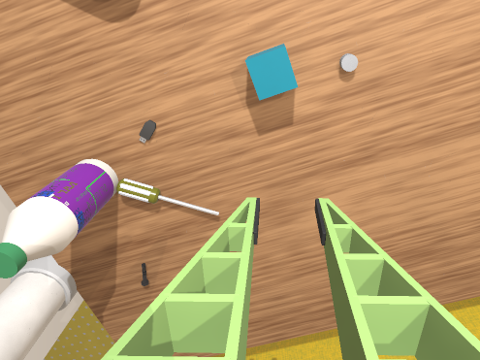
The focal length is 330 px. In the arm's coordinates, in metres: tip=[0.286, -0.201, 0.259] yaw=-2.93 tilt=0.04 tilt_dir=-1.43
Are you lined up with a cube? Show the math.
Cube: at (272, 72)
Spot straight below the gripper: (278, 88)
Offset right in the picture ~ -0.008 m
Offset up in the picture ~ 0.025 m
Picture right, in the arm's axes = (cos(yaw), sin(yaw)) = (cos(-2.93), sin(-2.93)) = (-0.978, -0.210)
Picture up, in the arm's axes = (-sin(yaw), cos(yaw)) = (0.210, -0.978)
Move = offset right * picture right + offset up * picture up = -0.008 * (-0.978, -0.210) + 0.025 * (0.210, -0.978) = (0.013, -0.023) m
New position = tip + move = (0.286, -0.201) + (0.013, -0.023) = (0.299, -0.224) m
Distance to move = sqrt(0.013**2 + (-0.023)**2) = 0.026 m
Lined up (within 0.02 m)? 0.026 >= 0.02, so no
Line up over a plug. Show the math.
Plug: at (147, 131)
Spot straight below the gripper: (278, 88)
Offset right in the picture ~ -0.164 m
Offset up in the picture ~ -0.055 m
Picture right, in the arm's axes = (cos(yaw), sin(yaw)) = (cos(-2.93), sin(-2.93)) = (-0.978, -0.210)
Picture up, in the arm's axes = (-sin(yaw), cos(yaw)) = (0.210, -0.978)
Move = offset right * picture right + offset up * picture up = -0.164 * (-0.978, -0.210) + (-0.055) * (0.210, -0.978) = (0.149, 0.088) m
New position = tip + move = (0.286, -0.201) + (0.149, 0.088) = (0.435, -0.113) m
Distance to move = sqrt(0.149**2 + 0.088**2) = 0.173 m
Already lined up (within 0.02 m)? 0.173 >= 0.02, so no
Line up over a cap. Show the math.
Cap: at (348, 62)
Spot straight below the gripper: (278, 88)
Offset right in the picture ~ 0.079 m
Offset up in the picture ~ 0.032 m
Picture right, in the arm's axes = (cos(yaw), sin(yaw)) = (cos(-2.93), sin(-2.93)) = (-0.978, -0.210)
Picture up, in the arm's axes = (-sin(yaw), cos(yaw)) = (0.210, -0.978)
Move = offset right * picture right + offset up * picture up = 0.079 * (-0.978, -0.210) + 0.032 * (0.210, -0.978) = (-0.071, -0.048) m
New position = tip + move = (0.286, -0.201) + (-0.071, -0.048) = (0.215, -0.249) m
Distance to move = sqrt((-0.071)**2 + (-0.048)**2) = 0.086 m
Already lined up (within 0.02 m)? 0.086 >= 0.02, so no
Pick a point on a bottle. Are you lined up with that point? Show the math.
Bottle: at (52, 217)
Spot straight below the gripper: (278, 88)
Offset right in the picture ~ -0.226 m
Offset up in the picture ~ -0.107 m
Picture right, in the arm's axes = (cos(yaw), sin(yaw)) = (cos(-2.93), sin(-2.93)) = (-0.978, -0.210)
Picture up, in the arm's axes = (-sin(yaw), cos(yaw)) = (0.210, -0.978)
Move = offset right * picture right + offset up * picture up = -0.226 * (-0.978, -0.210) + (-0.107) * (0.210, -0.978) = (0.199, 0.152) m
New position = tip + move = (0.286, -0.201) + (0.199, 0.152) = (0.485, -0.049) m
Distance to move = sqrt(0.199**2 + 0.152**2) = 0.250 m
Lined up (within 0.02 m)? 0.250 >= 0.02, so no
